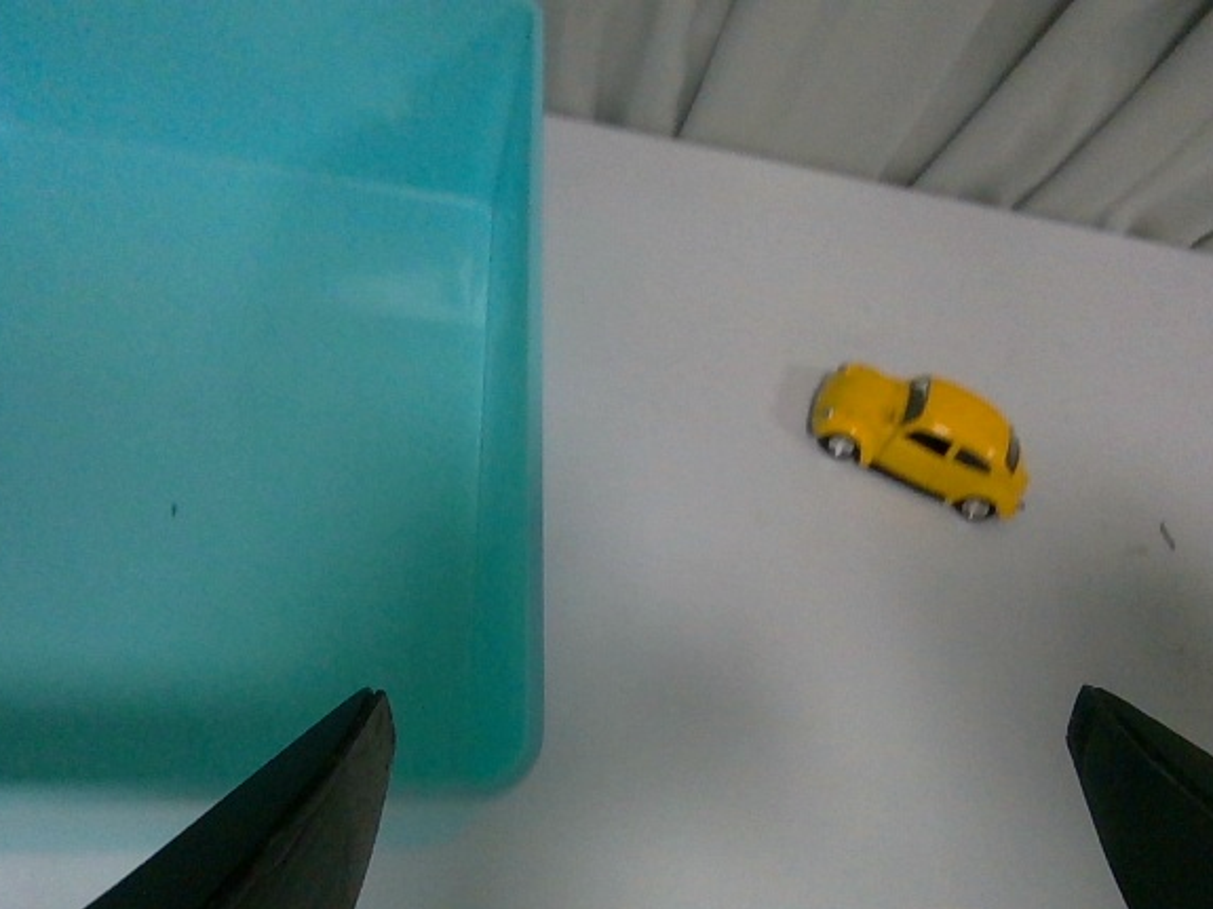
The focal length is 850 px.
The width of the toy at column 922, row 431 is 5 centimetres.
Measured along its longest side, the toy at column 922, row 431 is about 10 centimetres.
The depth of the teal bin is 36 centimetres.
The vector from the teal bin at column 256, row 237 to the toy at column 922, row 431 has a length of 30 centimetres.
